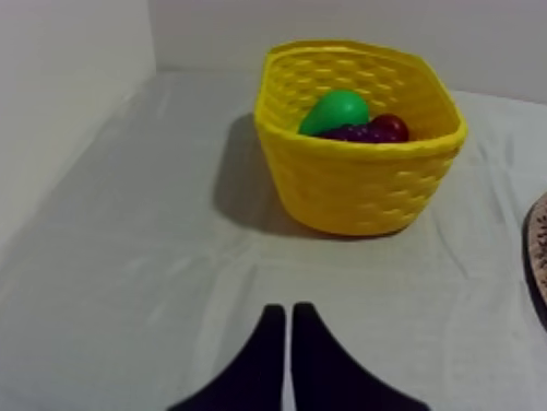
Looking at this photo, what's the depth of the surface at (198,95), in inches? Just the number. 25.4
What is the depth value of the basket at (359,164), in inches? Just the number. 12.5
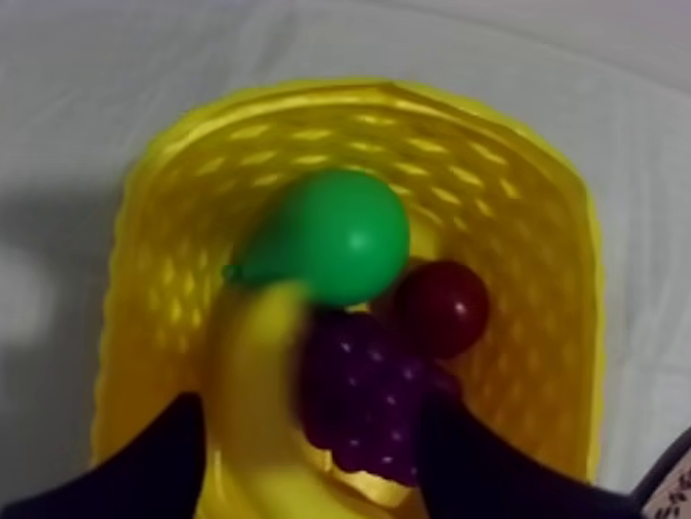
Looking at this photo, what's the depth of the banana at (254,400), in inches? Just the number. 9.8
What is the depth value of the small red fruit at (440,307), in inches? Just the number. 10.7
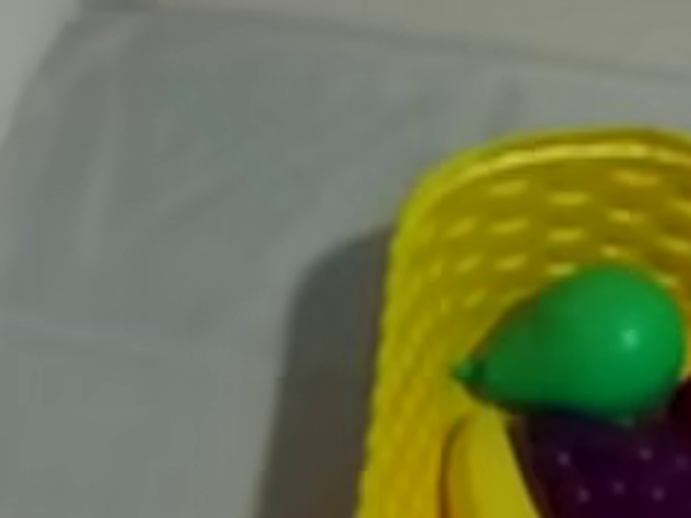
Looking at this photo, what's the depth of the yellow basket at (642,163), in inches? Just the number. 18.2
What is the depth value of the green pear at (583,342), in inches? Just the number. 18.3
